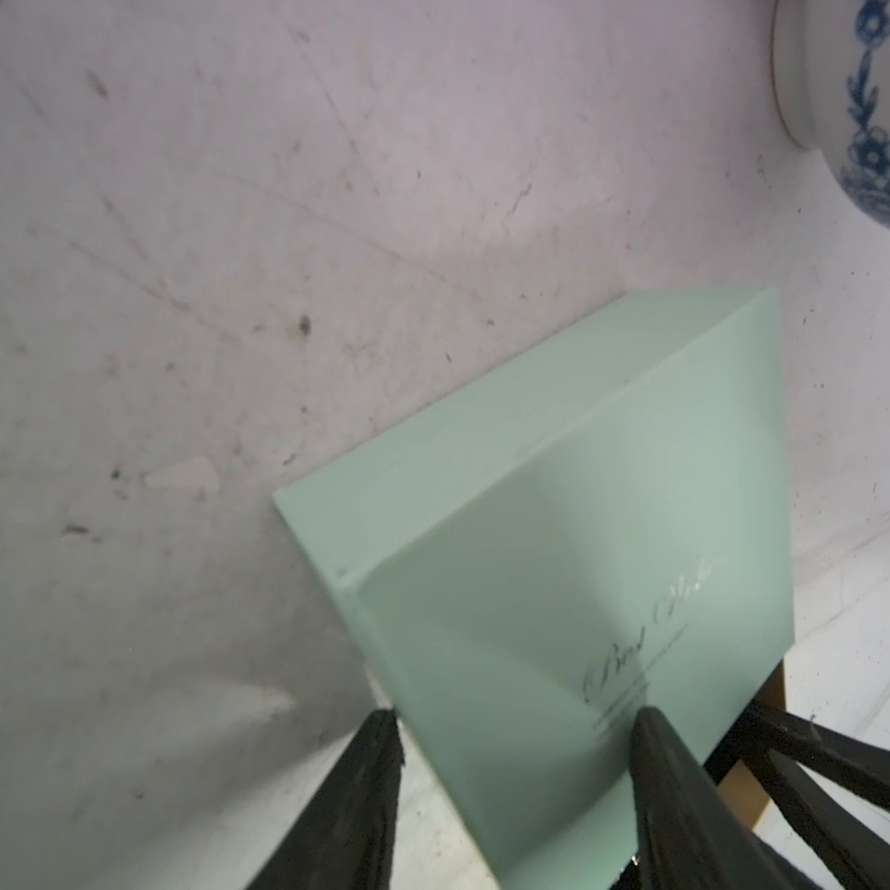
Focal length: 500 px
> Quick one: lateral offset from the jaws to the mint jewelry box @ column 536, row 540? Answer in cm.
The lateral offset of the mint jewelry box from the gripper fingertips is 0.6 cm to the right.
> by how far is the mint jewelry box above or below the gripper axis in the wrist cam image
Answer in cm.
Looking through the wrist camera, the vertical separation between the gripper's forward line and the mint jewelry box is 4.5 cm up.
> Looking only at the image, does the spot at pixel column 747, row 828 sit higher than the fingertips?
No.
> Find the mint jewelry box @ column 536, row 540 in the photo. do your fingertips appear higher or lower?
The fingertips are lower in the photo.
